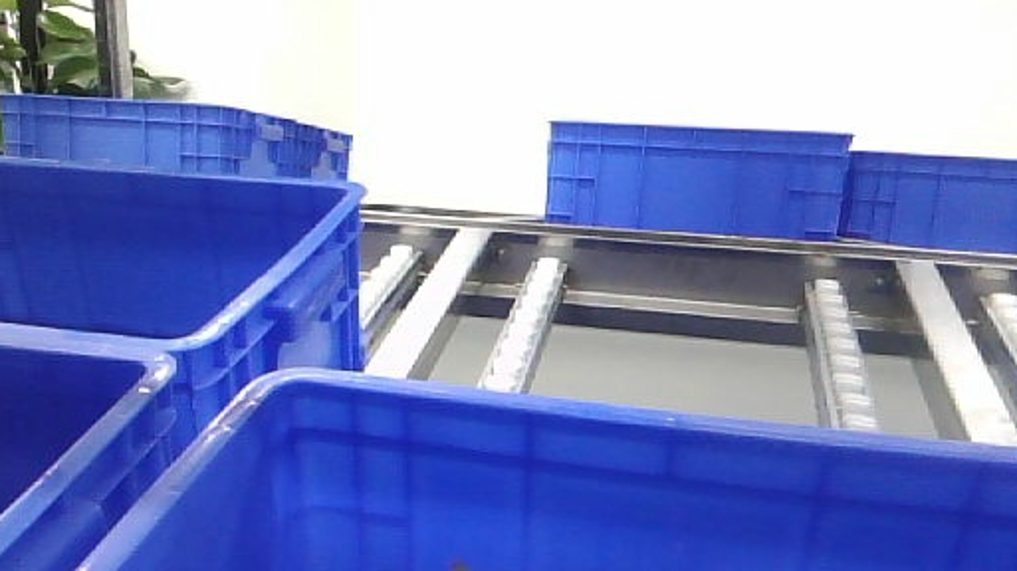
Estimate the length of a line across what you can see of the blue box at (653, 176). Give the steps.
Physical size ≈ 41.1 cm
Edge pixels: (550, 171), (843, 187)
Apparent size = sqrt((843 - 550)^2 + (187 - 171)^2) = 293 px
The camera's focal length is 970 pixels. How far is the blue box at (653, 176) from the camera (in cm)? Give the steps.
Distance from the camera = focal length * physical size / apparent size = 970 * 41.1 / 293 = 136.1 cm
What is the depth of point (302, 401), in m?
0.51
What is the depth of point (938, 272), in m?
1.03
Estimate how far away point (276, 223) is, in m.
0.82
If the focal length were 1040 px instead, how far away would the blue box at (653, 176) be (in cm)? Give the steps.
Distance from the camera = focal length * physical size / apparent size = 1040 * 41.1 / 293 = 145.9 cm
